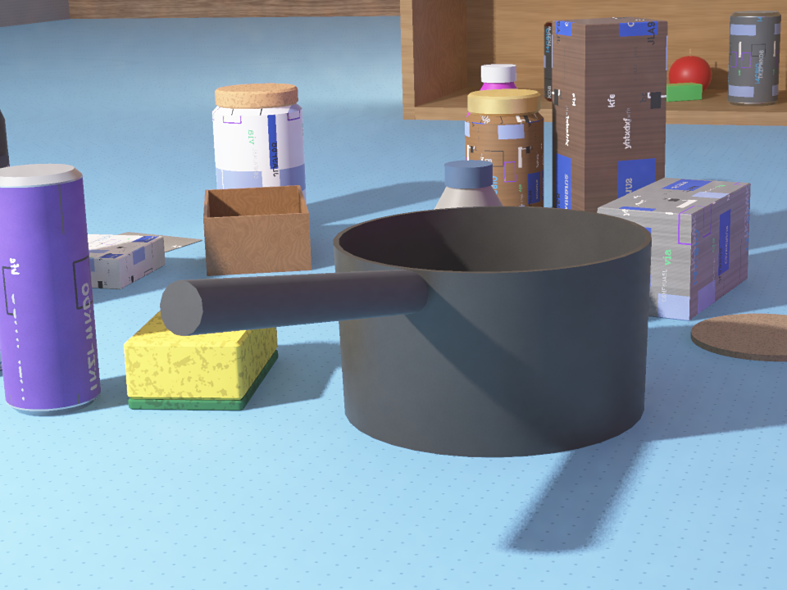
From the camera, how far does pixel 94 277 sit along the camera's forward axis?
1.061 meters

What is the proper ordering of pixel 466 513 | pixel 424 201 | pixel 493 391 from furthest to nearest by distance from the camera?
pixel 424 201, pixel 493 391, pixel 466 513

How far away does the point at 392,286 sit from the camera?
2.152 feet

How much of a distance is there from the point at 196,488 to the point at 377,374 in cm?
11.0

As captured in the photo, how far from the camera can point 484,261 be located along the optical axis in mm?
840

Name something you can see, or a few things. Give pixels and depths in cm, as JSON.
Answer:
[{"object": "jar", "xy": [258, 137], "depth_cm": 121.6}]

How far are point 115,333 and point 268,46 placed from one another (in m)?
2.542

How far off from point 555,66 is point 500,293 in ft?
1.473

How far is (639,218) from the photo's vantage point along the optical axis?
36.57 inches

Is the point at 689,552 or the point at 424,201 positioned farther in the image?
the point at 424,201

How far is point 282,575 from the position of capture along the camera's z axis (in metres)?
0.576

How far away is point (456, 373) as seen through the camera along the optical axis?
689 millimetres

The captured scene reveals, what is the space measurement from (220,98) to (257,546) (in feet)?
2.255

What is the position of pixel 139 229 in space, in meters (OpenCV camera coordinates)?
(-0.231, -0.059, 1.276)

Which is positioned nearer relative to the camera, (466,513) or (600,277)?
(466,513)

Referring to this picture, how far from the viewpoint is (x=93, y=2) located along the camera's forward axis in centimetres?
486.3

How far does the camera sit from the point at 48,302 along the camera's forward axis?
2.498 ft

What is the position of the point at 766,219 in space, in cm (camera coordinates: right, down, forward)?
(32.9, -6.7, 124.1)
